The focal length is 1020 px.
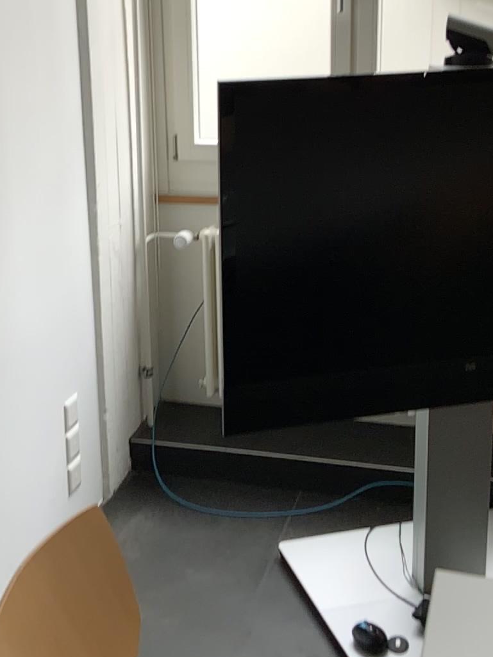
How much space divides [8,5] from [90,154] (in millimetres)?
632

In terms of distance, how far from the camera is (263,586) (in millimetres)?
2855

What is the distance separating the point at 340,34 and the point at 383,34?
0.48 feet

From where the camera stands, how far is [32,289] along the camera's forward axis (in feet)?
8.95

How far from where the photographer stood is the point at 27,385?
2.75 metres

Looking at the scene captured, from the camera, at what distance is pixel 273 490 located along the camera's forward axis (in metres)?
3.32

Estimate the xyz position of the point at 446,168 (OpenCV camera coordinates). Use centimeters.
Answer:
(48, -38, 243)

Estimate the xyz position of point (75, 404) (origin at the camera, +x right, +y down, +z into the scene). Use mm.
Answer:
(-497, 220, 2998)

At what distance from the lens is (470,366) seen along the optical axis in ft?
8.61

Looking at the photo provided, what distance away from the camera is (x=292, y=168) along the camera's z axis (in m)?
2.30

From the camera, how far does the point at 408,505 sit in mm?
3200

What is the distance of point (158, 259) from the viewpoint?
3597 mm

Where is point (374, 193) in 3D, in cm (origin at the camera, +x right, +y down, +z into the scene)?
(30, -32, 239)

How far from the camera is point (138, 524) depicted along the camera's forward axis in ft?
10.3
